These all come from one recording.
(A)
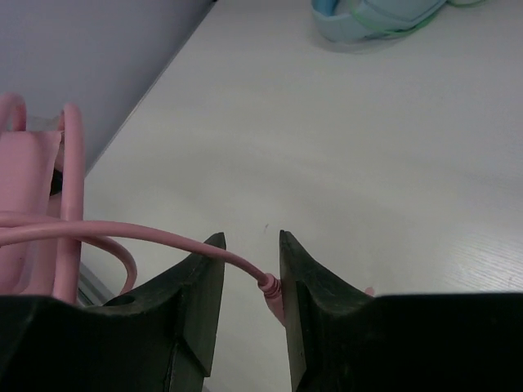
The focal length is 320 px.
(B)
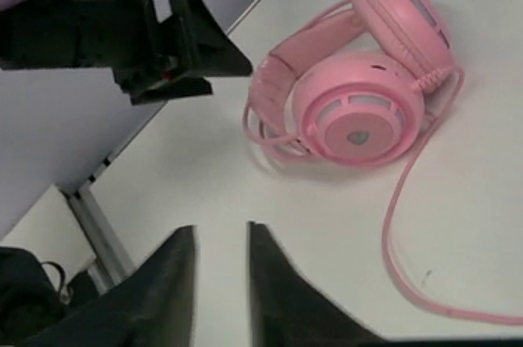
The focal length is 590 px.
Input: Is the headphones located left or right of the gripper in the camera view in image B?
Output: right
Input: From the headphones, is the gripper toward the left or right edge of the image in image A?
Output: left
